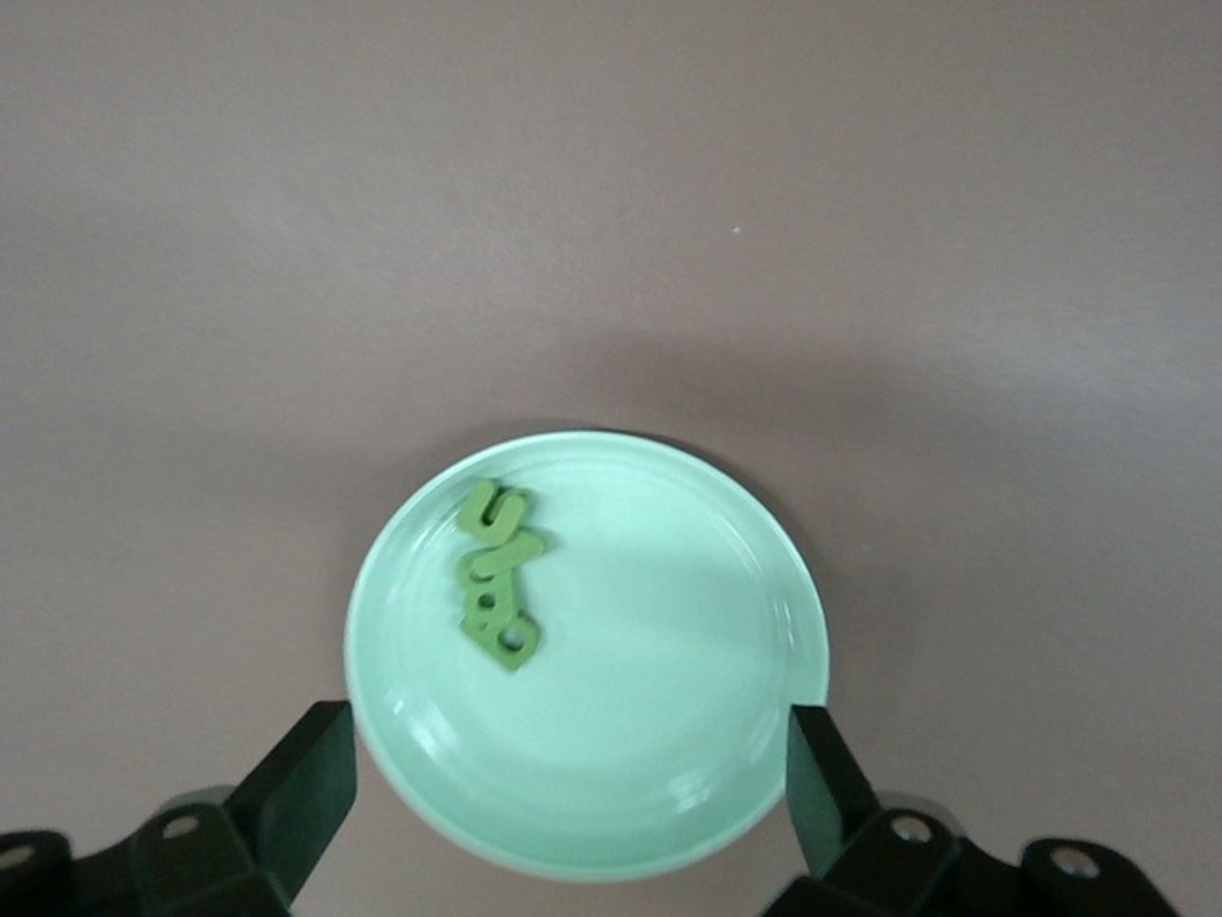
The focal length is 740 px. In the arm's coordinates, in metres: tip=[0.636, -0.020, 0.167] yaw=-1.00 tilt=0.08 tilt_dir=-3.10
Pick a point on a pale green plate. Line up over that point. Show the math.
Pale green plate: at (726, 767)
Going straight down, the gripper lands at: (608, 553)
Offset right in the picture ≈ 0.051 m
Offset up in the picture ≈ -0.099 m
Picture right, in the arm's axes = (cos(yaw), sin(yaw)) = (cos(-1.00), sin(-1.00)) = (0.540, -0.841)
Picture up, in the arm's axes = (-sin(yaw), cos(yaw)) = (0.841, 0.540)
Move = offset right × picture right + offset up × picture up = 0.051 × (0.540, -0.841) + (-0.099) × (0.841, 0.540) = (-0.056, -0.096) m
Goal = tip + move = (0.636, -0.020) + (-0.056, -0.096) = (0.580, -0.116) m
Length of the move = √((-0.056)² + (-0.096)²) = 0.111 m
Lined up before the move (within 0.02 m)? 0.111 ≥ 0.02, so no
